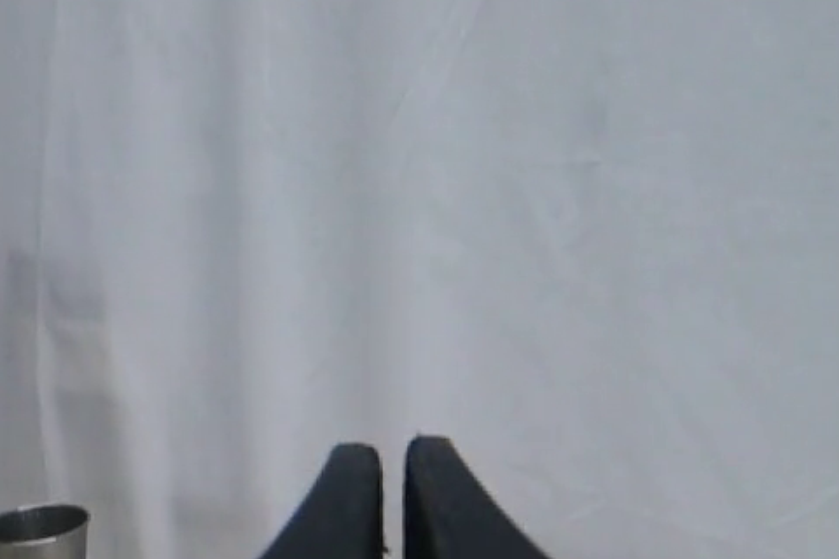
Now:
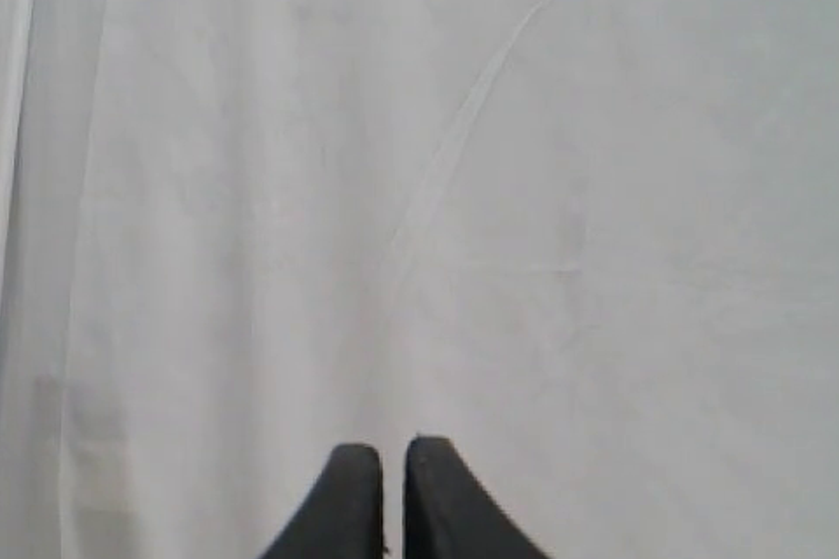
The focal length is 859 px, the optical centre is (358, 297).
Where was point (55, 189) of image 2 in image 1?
[22, 49]
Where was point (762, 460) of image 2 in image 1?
[775, 374]
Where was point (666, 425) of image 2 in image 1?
[676, 333]
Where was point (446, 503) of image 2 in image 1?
on the gripper
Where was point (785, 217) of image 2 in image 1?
[830, 114]
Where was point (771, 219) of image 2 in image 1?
[814, 115]
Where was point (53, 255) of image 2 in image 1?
[23, 123]
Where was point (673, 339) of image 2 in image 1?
[692, 244]
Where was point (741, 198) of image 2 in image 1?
[784, 90]
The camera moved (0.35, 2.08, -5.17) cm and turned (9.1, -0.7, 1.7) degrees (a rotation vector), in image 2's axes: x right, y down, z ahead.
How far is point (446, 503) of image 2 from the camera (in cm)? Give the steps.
Same point in image 1: it moves with the camera, so can't triangulate
Depth by eye ≈ 9.5 cm
